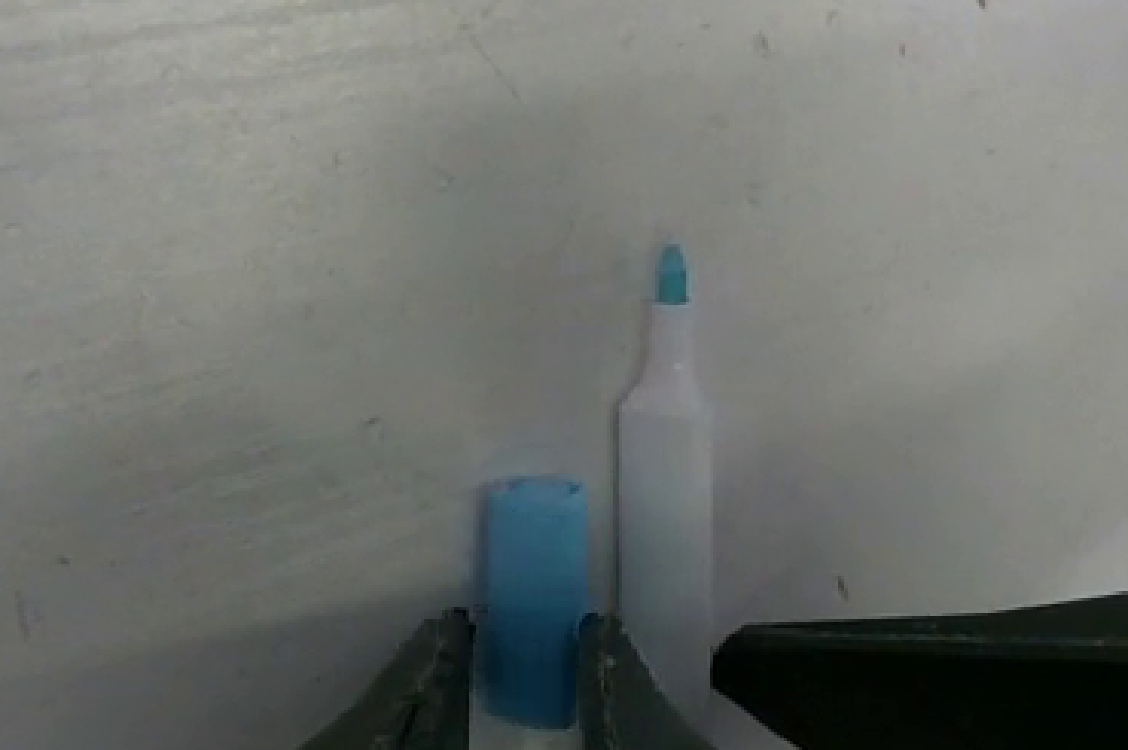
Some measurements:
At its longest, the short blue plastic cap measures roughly 3 cm.
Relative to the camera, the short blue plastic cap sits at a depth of 15 cm.
